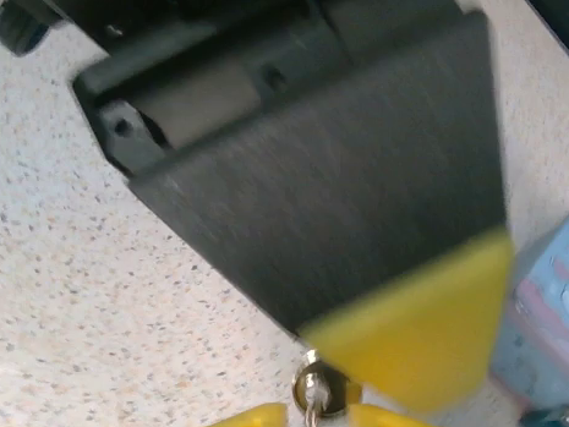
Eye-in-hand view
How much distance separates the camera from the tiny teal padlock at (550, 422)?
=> about 29 centimeters
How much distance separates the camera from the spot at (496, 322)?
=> about 8 centimeters
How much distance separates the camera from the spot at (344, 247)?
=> about 7 centimeters
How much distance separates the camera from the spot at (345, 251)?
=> about 7 centimeters
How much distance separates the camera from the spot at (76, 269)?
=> about 31 centimeters
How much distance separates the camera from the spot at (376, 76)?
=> about 7 centimeters
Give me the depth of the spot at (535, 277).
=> about 29 centimeters
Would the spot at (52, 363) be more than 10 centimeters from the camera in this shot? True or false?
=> true
